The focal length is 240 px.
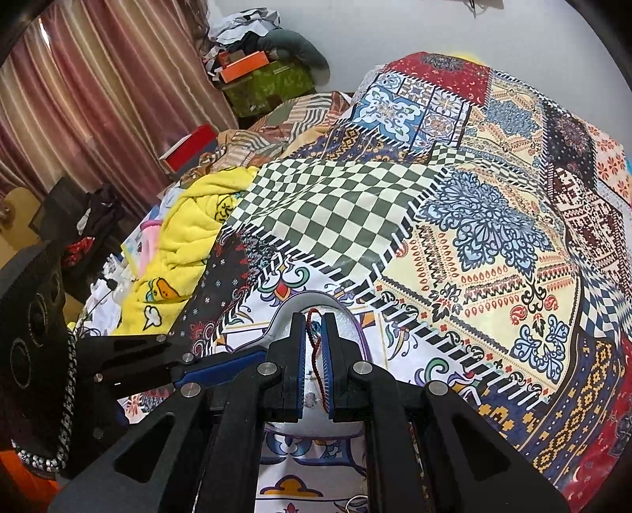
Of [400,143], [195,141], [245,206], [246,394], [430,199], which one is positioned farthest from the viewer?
[195,141]

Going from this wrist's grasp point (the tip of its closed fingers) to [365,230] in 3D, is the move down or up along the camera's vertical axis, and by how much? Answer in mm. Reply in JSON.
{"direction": "up", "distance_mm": 63}

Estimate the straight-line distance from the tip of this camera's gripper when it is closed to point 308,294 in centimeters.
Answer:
3.7

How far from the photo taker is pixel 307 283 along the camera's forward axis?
0.653 feet

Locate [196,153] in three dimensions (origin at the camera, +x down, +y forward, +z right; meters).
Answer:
(-0.510, 0.984, -0.527)

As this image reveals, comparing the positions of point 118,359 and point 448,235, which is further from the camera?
point 448,235

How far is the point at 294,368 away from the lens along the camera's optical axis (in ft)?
0.261

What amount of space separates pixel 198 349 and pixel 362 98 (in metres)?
0.497

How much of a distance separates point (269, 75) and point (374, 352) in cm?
153.2

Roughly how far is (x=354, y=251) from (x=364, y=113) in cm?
33.0

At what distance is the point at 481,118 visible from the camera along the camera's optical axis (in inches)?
12.80

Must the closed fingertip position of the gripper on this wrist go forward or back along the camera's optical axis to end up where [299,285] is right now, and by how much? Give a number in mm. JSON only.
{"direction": "forward", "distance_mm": 72}

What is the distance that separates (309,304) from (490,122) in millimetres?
477

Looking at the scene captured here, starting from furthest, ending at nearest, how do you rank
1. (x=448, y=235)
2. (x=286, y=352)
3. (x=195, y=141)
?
(x=195, y=141), (x=448, y=235), (x=286, y=352)

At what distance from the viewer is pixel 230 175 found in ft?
1.436

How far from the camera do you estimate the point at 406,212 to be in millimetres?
183

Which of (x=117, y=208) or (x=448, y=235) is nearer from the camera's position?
(x=448, y=235)

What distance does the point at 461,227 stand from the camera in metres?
0.160

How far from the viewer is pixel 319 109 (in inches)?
31.58

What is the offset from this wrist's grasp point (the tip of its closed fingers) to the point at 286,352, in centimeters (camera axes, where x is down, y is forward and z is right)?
(-0.2, -4.0, -0.9)

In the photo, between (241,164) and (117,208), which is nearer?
(241,164)

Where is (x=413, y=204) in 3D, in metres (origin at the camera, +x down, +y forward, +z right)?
(-0.047, 0.182, 0.086)

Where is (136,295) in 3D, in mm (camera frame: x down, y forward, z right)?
(69, 406, -350)

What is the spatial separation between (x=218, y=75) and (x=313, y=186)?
1551 mm

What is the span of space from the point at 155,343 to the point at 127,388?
3.6 cm

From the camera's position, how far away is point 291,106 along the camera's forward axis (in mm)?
905

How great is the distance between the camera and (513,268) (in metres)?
0.130
